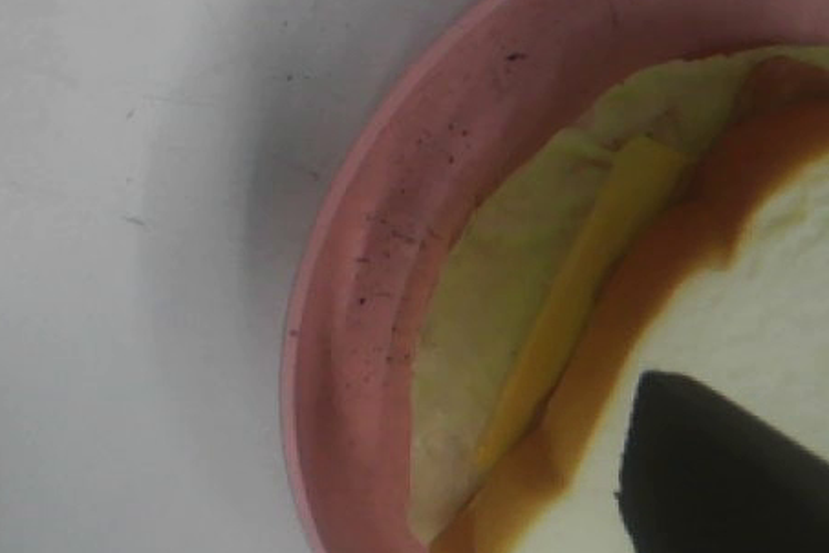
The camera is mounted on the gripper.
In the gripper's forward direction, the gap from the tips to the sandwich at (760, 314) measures 5.3 cm.
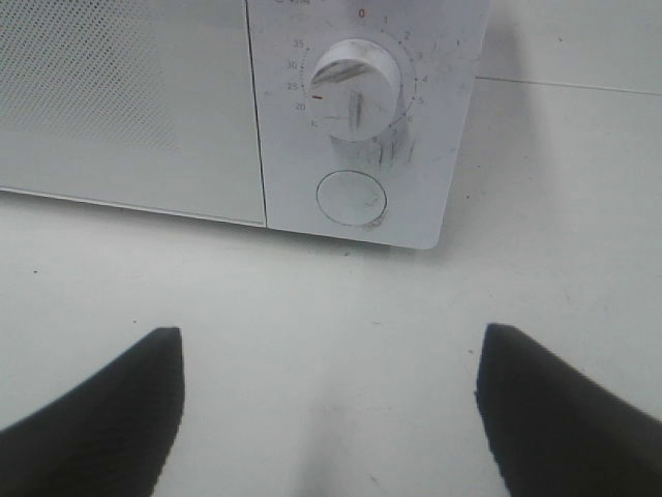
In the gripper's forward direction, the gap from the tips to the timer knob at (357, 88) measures 10.6 cm.
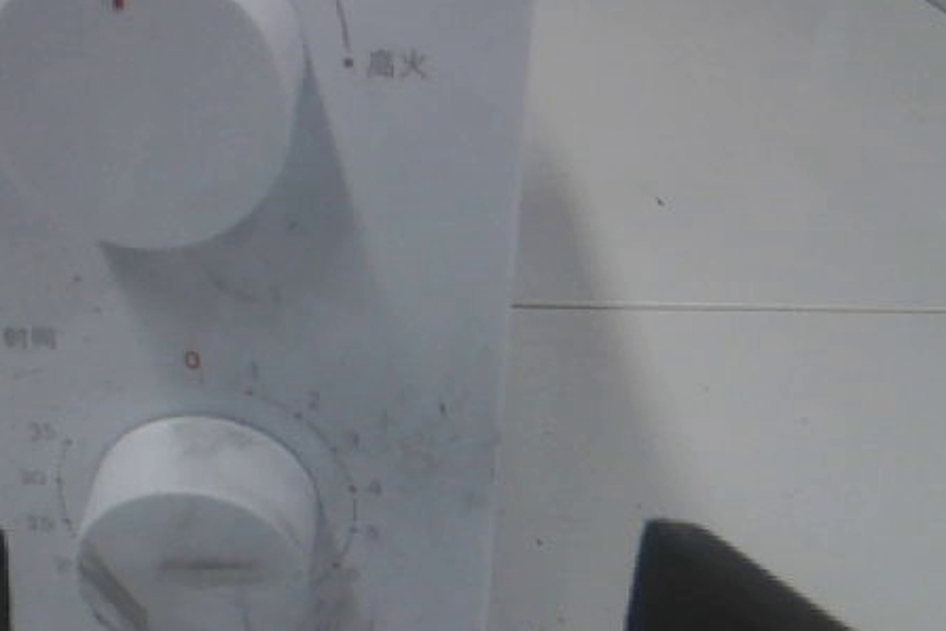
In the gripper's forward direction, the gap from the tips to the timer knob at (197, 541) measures 3.2 cm.
